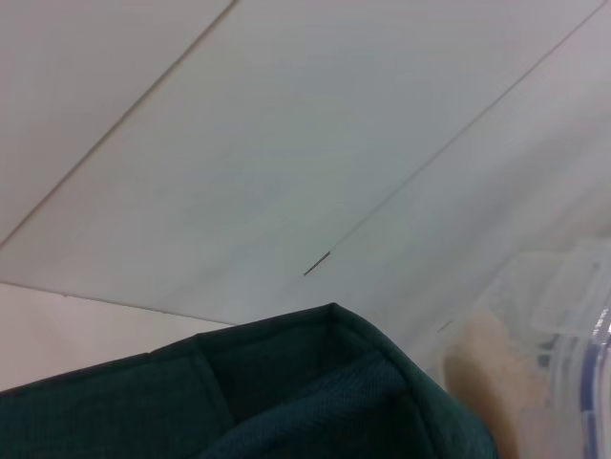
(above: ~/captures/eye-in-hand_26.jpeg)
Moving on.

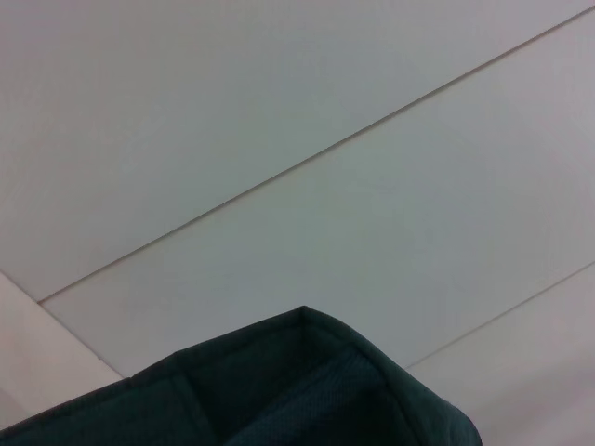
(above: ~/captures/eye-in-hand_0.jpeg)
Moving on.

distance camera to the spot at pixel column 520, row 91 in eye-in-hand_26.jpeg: 0.689 metres
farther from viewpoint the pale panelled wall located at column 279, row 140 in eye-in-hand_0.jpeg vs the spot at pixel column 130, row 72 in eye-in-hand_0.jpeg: the pale panelled wall located at column 279, row 140 in eye-in-hand_0.jpeg
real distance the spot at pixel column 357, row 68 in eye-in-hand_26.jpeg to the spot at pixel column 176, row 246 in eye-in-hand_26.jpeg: 0.223 metres
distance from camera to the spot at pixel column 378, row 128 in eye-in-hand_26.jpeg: 0.572 metres
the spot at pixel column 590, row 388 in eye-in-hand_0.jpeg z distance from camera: 1.034 metres
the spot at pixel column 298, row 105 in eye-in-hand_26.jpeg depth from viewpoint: 0.478 metres
